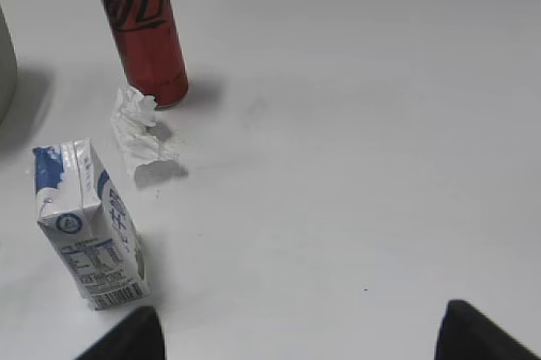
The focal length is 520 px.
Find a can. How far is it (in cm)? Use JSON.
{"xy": [148, 48], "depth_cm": 46.0}
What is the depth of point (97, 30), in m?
0.590
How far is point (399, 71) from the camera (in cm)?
53.3
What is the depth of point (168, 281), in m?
0.384
